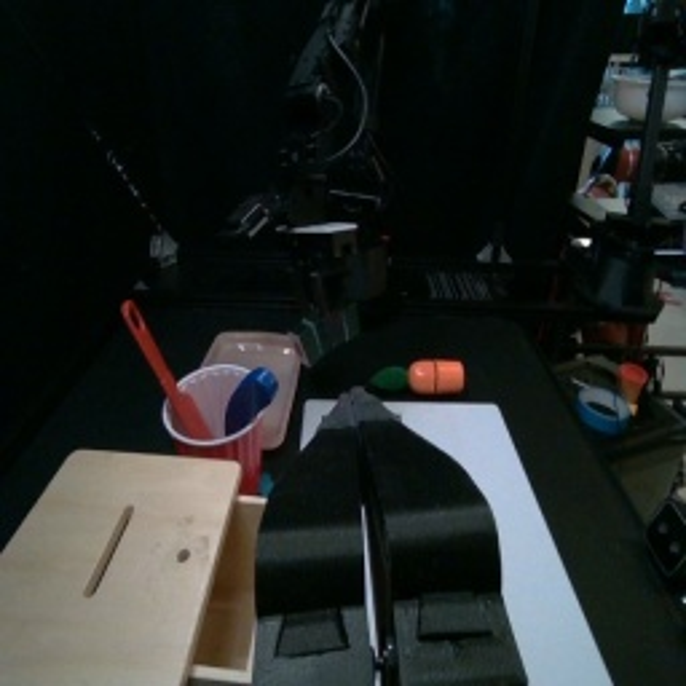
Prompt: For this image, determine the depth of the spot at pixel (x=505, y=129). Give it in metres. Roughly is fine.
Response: I'd say 0.83 m.

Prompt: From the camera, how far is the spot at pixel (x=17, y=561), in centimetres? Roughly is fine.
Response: The camera is 27 cm from the spot at pixel (x=17, y=561).

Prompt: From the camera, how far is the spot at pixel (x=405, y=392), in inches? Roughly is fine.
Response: I'd say 23 in.

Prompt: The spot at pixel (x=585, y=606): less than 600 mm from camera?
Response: Yes.

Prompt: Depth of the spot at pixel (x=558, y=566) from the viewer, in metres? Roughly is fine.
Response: 0.39 m, roughly.

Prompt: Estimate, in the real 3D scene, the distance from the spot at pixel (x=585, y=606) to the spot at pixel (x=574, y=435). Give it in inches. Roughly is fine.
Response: Straight line: 8 in.

